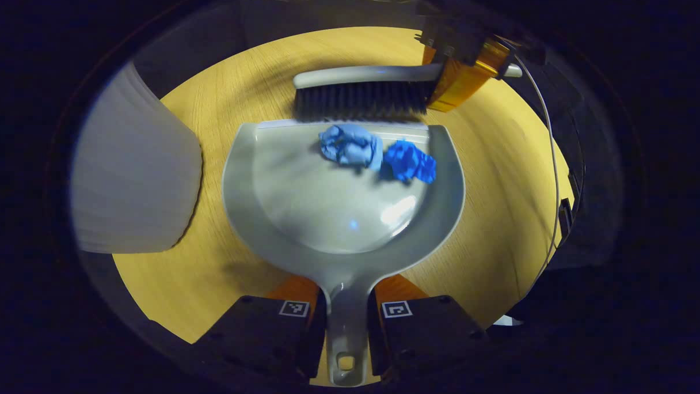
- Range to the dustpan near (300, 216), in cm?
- 14.2 cm
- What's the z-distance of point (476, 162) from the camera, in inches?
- 6.6 in
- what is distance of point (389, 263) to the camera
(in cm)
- 11.6 cm
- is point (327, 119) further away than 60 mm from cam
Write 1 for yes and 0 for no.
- 1
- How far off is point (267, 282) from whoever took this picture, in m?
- 0.138 m
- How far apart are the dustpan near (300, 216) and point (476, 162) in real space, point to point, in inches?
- 7.6 in
